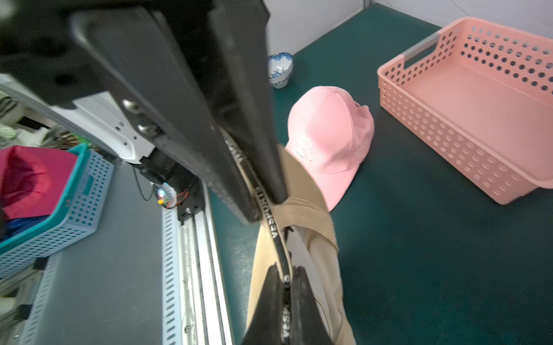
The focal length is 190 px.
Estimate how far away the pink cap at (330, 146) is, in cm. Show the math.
True size: about 15.4 cm
Opposite edges: (288, 123), (360, 163)
Apparent size = sqrt((360 - 288)^2 + (163 - 123)^2) = 82 px
Depth = focal length * true size / apparent size = 190 * 15.4 / 82 = 35.7 cm
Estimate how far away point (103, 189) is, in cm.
61.9
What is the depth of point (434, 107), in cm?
40.3
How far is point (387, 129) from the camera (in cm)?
42.1
